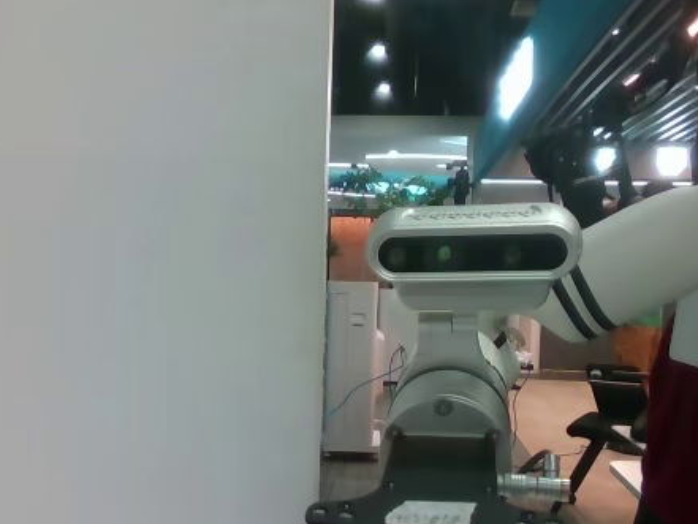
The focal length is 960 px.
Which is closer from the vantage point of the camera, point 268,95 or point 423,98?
point 268,95

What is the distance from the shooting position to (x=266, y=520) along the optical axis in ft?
2.614

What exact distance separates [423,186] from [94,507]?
4.739 m

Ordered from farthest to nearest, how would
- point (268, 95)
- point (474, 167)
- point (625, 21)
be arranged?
point (474, 167) → point (625, 21) → point (268, 95)

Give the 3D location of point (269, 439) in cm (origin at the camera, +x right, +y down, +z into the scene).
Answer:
(-6.6, 14.8, 79.3)

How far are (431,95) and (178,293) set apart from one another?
5.134m

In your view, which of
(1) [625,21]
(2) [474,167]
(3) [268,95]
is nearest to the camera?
(3) [268,95]

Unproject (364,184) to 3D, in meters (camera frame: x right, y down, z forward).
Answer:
(0.083, -0.411, 5.131)

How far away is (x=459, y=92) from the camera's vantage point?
18.958ft

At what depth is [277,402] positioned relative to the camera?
79.1 centimetres

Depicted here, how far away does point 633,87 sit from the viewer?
355.2cm

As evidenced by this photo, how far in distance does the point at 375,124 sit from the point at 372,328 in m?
2.601

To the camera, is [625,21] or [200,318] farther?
[625,21]

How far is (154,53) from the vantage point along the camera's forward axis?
2.562 ft

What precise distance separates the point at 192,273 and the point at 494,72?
5.194 metres

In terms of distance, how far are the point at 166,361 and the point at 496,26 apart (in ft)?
16.157

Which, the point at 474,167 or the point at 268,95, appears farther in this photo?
the point at 474,167

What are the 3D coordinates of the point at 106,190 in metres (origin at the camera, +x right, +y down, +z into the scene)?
(-0.199, -0.059, 0.790)

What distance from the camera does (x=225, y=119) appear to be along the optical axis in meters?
0.781

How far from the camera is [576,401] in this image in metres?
4.936

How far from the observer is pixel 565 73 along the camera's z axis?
12.109 ft

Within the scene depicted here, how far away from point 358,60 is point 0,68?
16.742 ft

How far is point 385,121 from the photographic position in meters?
5.802
